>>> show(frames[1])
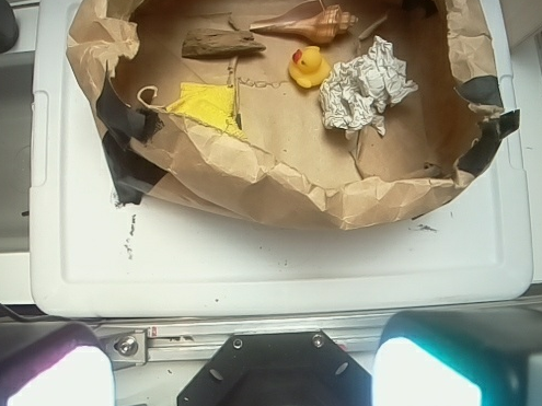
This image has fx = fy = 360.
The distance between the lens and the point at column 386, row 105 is 31.1 centimetres.
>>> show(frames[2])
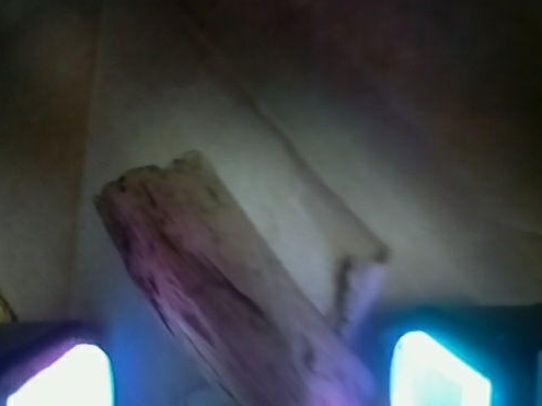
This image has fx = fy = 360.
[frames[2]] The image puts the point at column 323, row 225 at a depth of 7.5 centimetres.
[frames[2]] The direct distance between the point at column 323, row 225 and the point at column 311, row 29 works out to 4.0 centimetres.
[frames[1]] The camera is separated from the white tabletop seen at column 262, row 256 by 28.8 centimetres.
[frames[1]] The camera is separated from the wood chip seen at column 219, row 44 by 29.1 centimetres.
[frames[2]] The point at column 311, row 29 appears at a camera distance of 7.5 centimetres.
